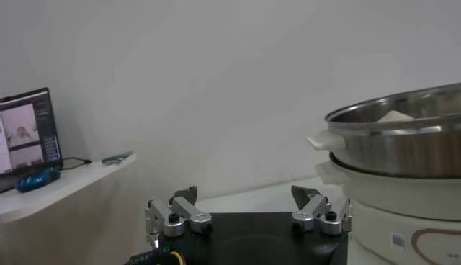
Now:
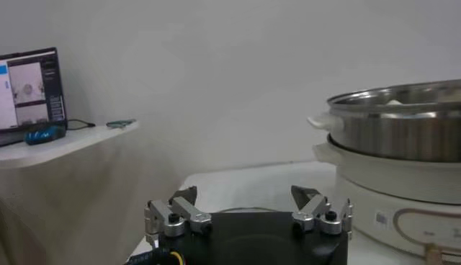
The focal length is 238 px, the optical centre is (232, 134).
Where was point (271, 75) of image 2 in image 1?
[265, 94]
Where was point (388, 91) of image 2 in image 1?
[385, 100]
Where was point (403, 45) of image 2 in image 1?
[393, 52]
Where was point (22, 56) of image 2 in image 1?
[14, 99]
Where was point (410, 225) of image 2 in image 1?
[431, 247]
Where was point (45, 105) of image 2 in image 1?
[39, 146]
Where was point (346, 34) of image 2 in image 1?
[335, 47]
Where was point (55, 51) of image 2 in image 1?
[46, 91]
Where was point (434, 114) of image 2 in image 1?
[439, 128]
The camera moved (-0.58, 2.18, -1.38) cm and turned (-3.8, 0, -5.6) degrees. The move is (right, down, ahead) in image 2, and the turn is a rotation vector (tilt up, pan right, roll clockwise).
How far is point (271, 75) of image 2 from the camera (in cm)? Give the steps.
Match in image 1: (265, 94)
Lens distortion: small
Without the rotation = (265, 94) rotated by (3.8, 0, 5.6) degrees = (270, 81)
Shift in y = 81 - 75 = 6 px, too small to triangulate
Depth: about 72.6 cm
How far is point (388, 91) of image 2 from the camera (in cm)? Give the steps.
Match in image 1: (385, 100)
Lens distortion: small
Without the rotation = (385, 100) rotated by (3.8, 0, 5.6) degrees = (390, 99)
Shift in y = 99 - 91 = 8 px, too small to triangulate
Depth: about 51.1 cm
